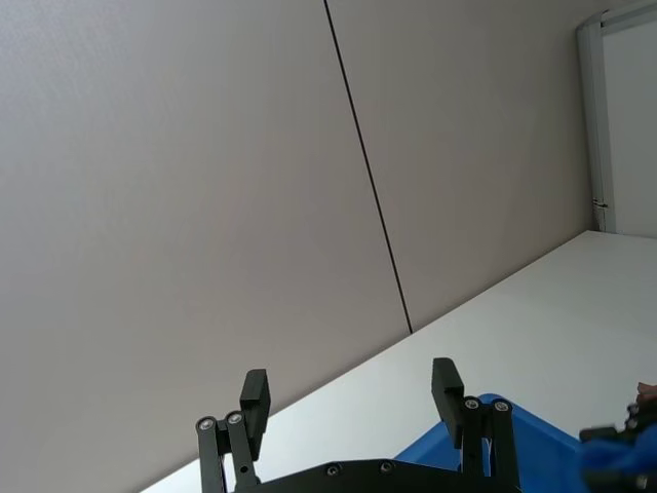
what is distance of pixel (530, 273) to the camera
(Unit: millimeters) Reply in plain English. Maybe 666 millimetres.
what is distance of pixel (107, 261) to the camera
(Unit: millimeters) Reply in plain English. Maybe 417 millimetres.
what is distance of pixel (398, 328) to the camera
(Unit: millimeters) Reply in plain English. Maybe 596 millimetres.
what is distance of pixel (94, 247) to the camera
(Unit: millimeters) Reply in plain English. Maybe 410 millimetres.
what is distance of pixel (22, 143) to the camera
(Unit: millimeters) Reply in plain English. Maybe 372 millimetres.
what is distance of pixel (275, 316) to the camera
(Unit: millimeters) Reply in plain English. Maybe 509 millimetres.
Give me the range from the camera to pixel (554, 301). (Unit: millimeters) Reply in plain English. Somewhere near 578 millimetres.
